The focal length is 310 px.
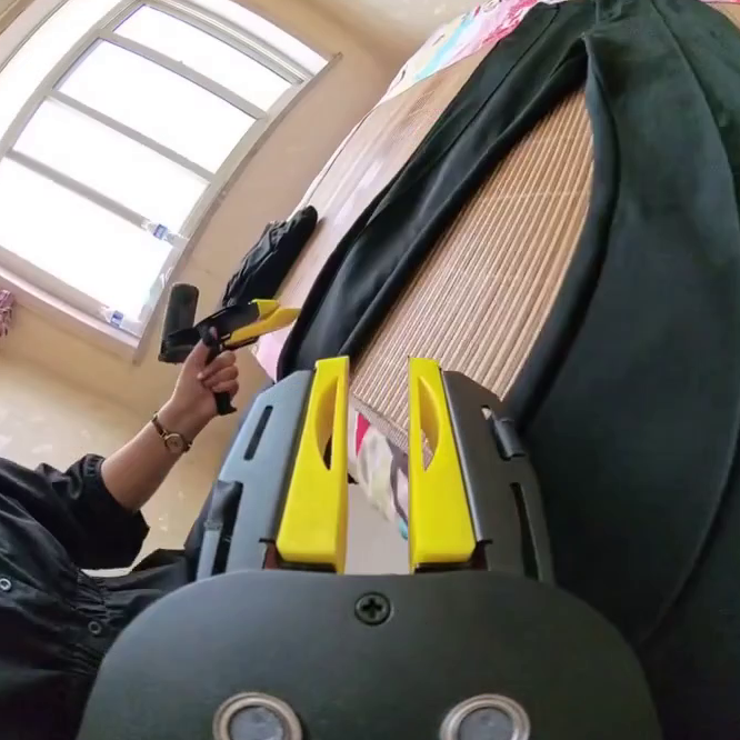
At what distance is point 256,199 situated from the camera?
52.15 inches

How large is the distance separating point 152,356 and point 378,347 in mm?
1510

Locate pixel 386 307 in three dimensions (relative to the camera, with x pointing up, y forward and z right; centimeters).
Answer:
(6.2, 30.7, 1.6)

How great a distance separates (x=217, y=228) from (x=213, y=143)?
527 millimetres

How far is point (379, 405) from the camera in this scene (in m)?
0.265

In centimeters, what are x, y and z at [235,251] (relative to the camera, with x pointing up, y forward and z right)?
(56.8, 136.4, -65.2)

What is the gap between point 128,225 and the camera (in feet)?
3.975

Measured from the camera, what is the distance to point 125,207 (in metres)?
1.173

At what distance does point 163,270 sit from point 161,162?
588 millimetres

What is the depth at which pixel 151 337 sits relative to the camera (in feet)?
4.299

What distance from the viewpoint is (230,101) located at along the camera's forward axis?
120.3 cm

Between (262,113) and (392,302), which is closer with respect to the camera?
(392,302)

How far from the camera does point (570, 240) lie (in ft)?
0.596

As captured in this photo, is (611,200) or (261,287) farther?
(261,287)

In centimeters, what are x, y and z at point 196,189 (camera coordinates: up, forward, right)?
(93.0, 131.4, -90.3)

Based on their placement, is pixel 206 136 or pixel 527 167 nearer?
pixel 527 167

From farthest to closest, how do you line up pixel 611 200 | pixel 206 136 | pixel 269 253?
pixel 206 136 → pixel 269 253 → pixel 611 200

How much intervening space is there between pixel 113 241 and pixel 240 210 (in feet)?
2.333

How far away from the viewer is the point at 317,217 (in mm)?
712

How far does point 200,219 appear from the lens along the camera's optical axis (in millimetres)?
1251

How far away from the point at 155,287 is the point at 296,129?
106.7cm

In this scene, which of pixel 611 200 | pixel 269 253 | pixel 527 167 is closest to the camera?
pixel 611 200

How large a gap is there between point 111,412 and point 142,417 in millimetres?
180
